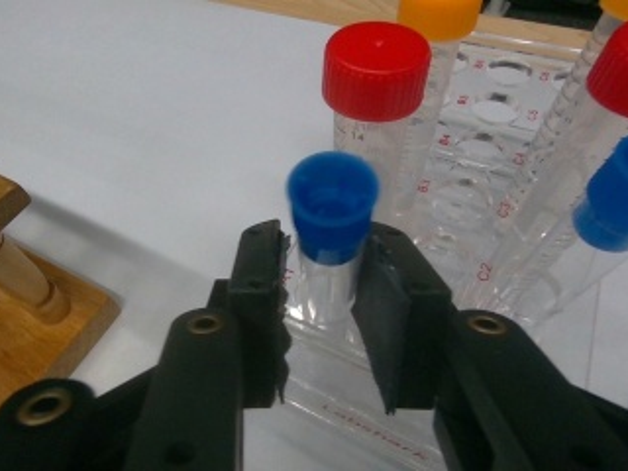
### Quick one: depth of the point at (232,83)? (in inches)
It's 11.6 inches away.

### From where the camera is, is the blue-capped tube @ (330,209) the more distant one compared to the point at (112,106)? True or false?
False

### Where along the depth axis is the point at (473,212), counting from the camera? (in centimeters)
The depth is 13.6 centimeters.

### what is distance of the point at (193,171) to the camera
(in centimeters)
Close to 24.5 centimeters.

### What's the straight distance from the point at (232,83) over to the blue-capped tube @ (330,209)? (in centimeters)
It's about 25.1 centimeters.

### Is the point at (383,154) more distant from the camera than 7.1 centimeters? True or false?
True

